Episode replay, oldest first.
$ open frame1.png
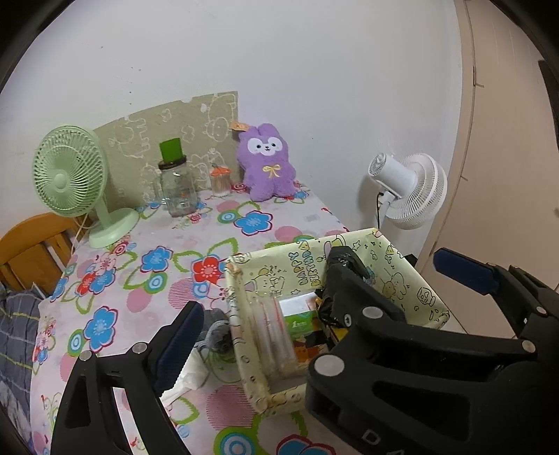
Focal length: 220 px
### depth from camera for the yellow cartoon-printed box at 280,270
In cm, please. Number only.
24.6

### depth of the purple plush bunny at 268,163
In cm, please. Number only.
50.2

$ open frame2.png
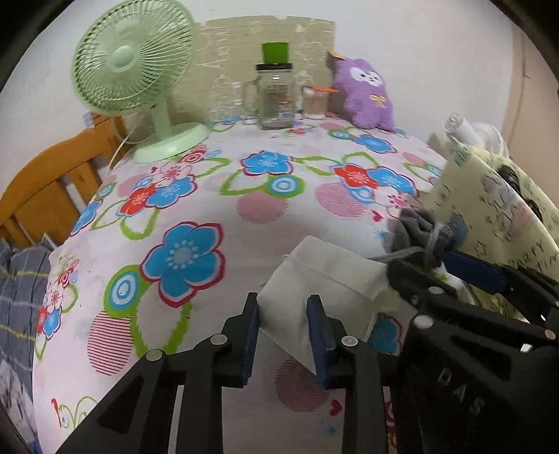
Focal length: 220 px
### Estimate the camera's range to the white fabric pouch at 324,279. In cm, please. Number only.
13.0

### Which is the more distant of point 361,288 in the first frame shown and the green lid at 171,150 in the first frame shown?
green lid at 171,150 in the first frame shown

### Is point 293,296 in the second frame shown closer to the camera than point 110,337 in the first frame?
yep

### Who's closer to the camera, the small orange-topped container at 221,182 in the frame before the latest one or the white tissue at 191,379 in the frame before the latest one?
white tissue

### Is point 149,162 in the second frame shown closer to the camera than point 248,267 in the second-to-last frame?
nope

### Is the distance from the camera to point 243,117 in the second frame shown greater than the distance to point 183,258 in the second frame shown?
yep

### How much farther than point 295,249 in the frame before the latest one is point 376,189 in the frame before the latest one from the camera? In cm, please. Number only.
59.3

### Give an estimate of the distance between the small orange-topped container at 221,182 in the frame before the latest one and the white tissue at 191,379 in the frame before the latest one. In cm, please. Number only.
47.5

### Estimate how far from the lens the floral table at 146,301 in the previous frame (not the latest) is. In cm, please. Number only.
29.2

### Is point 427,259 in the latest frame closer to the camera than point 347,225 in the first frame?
yep

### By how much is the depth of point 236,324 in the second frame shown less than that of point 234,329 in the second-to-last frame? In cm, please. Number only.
7.4

